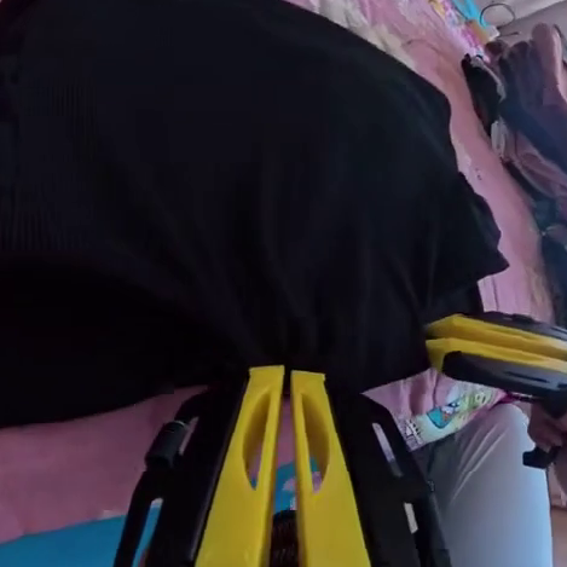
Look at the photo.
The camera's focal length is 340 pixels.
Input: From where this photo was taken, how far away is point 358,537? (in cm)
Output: 5.5 centimetres
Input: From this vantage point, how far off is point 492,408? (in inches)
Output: 16.8 inches
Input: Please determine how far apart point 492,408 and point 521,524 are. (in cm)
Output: 18.8 centimetres
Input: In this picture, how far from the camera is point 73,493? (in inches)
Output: 4.3 inches
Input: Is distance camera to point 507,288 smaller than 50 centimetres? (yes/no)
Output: yes
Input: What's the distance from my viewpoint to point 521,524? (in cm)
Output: 26.7 centimetres
